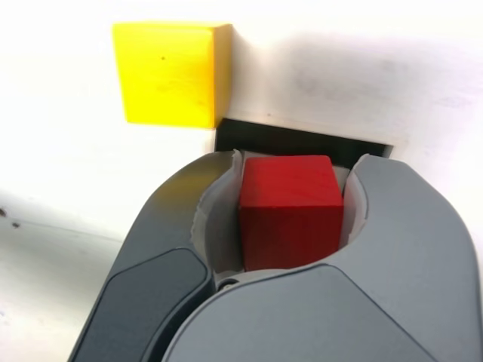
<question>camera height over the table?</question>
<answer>~6.1 inches</answer>
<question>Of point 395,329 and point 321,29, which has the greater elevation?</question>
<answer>point 395,329</answer>
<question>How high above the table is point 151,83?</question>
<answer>~1.6 inches</answer>
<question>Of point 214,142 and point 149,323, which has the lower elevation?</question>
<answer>point 214,142</answer>
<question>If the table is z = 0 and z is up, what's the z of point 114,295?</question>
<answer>~4.6 inches</answer>
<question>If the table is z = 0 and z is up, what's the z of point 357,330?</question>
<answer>~4.8 inches</answer>
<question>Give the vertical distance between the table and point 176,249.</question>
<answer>~4.0 inches</answer>
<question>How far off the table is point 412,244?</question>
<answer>~4.0 inches</answer>
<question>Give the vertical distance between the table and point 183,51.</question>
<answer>~1.6 inches</answer>
